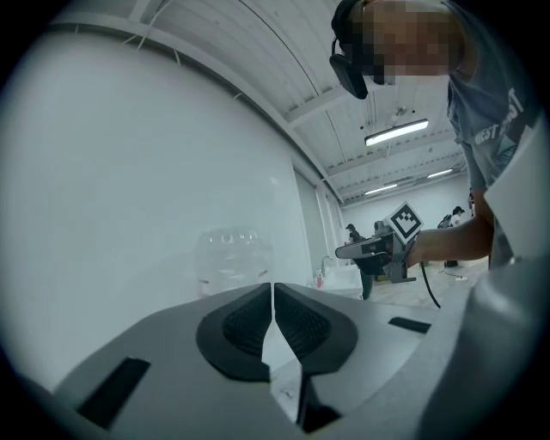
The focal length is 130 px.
From this vantage point, how far off is the spot at (x=273, y=192)?
a) 345 millimetres
b) 1066 millimetres
c) 607 millimetres
Answer:
b
How far does the spot at (x=210, y=201) lie from the point of view of this shot?
a) 585 millimetres
b) 1625 millimetres
c) 975 millimetres
d) 2708 millimetres
Answer:
a
Looking at this photo, what's the depth of the spot at (x=282, y=121)?
a) 762 millimetres
b) 1289 millimetres
c) 2179 millimetres
Answer:
b
How far is the spot at (x=235, y=293) away from the spot at (x=312, y=235)?
a) 2027 millimetres
b) 4416 millimetres
Answer:
a
